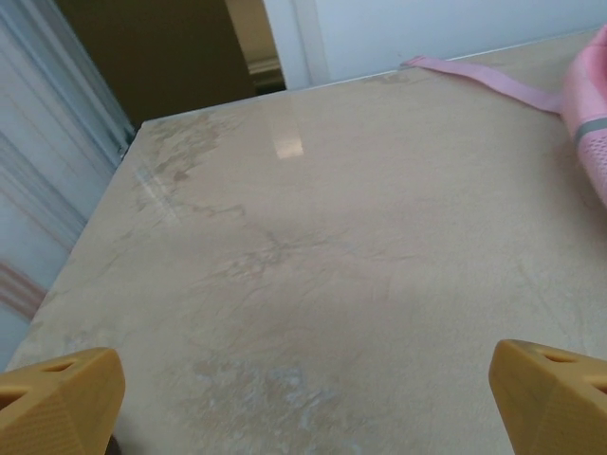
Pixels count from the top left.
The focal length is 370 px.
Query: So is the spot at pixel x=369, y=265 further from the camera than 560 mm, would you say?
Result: no
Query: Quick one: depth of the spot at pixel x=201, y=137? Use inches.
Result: 16 in
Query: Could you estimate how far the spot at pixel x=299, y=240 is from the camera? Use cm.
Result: 28 cm
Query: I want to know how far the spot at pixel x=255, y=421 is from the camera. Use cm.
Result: 20 cm
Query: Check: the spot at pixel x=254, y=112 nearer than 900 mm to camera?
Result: yes
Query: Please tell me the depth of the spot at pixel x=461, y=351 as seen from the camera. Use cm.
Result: 20 cm
